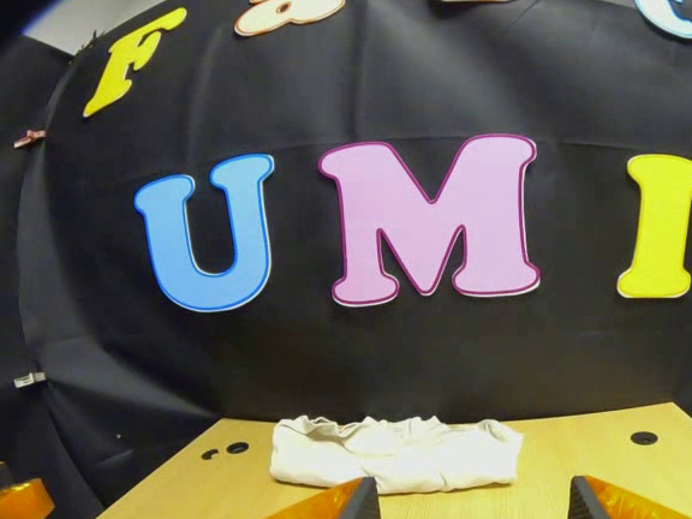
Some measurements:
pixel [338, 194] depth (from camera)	65.7 cm
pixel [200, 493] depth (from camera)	54.3 cm
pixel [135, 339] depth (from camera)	79.4 cm
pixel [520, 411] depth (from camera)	66.7 cm
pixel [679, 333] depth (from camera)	54.9 cm
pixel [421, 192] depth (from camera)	62.1 cm
